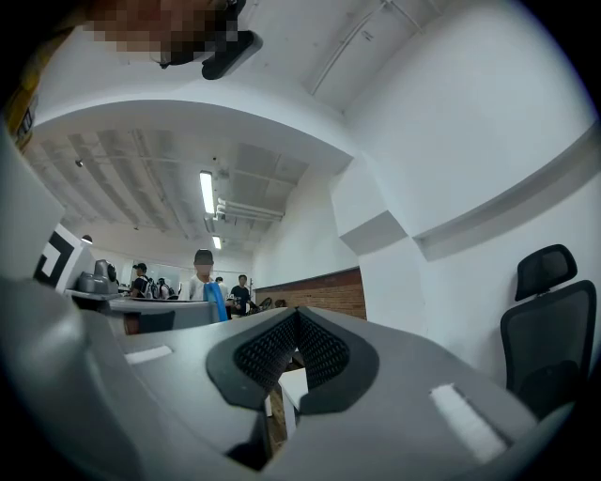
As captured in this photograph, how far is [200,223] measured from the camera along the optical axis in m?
3.79

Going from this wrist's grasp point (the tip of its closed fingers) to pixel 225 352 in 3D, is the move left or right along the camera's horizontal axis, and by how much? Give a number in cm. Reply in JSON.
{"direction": "left", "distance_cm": 2.6}

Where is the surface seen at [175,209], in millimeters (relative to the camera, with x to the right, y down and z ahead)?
(-3429, -738, 3055)

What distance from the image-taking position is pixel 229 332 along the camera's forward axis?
63 millimetres

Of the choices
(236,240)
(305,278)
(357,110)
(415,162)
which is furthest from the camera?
(236,240)

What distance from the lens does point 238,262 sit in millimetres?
5071

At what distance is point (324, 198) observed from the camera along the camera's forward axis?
1617 mm

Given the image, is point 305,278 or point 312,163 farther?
point 305,278

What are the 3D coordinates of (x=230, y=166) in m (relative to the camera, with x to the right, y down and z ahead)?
(-1.173, -1.161, 2.054)

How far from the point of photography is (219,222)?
11.010ft

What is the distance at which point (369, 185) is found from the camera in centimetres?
79.7

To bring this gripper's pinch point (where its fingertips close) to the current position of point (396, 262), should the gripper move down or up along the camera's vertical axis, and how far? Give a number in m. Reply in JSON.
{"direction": "down", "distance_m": 0.096}

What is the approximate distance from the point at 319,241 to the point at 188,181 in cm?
287.9

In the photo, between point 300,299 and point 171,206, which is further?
point 171,206

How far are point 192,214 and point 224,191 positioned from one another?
165.3cm

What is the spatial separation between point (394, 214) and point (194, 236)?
19.024 ft

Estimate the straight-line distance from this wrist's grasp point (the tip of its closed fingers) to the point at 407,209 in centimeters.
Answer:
90.6

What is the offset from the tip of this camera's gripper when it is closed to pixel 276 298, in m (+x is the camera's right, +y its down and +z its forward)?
(-0.564, 1.329, 2.927)

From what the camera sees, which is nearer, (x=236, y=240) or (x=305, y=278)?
(x=305, y=278)

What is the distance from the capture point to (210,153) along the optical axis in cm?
179.2

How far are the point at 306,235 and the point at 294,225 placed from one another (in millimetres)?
469

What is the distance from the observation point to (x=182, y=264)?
13.842 feet

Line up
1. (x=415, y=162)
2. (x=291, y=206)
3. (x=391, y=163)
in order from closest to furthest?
(x=415, y=162) < (x=391, y=163) < (x=291, y=206)

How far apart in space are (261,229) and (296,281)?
8.237 feet

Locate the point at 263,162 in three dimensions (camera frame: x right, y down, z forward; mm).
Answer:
(-609, -1178, 2060)

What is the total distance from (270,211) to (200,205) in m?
1.94

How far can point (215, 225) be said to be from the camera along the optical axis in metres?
3.47
